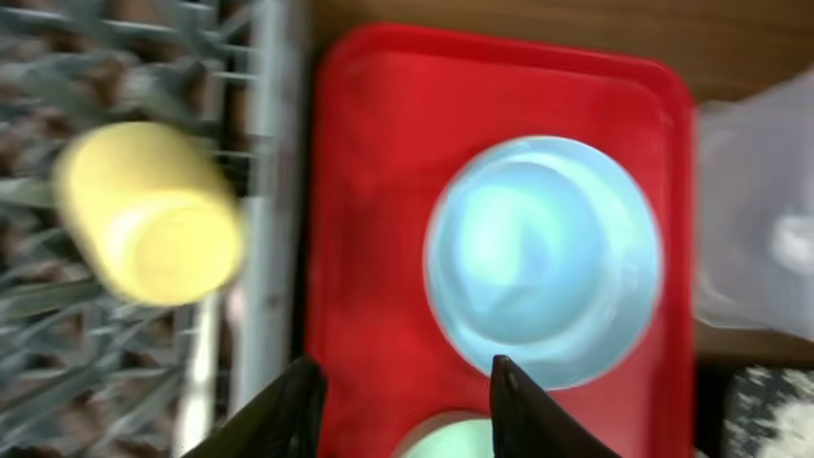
end effector approach distance the red serving tray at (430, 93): 25.2 cm
fingertips to the yellow cup: 13.4 cm
the red serving tray vertical alignment error from the gripper's centerline, hand camera: up 2.9 cm
lateral correction for the red serving tray: right
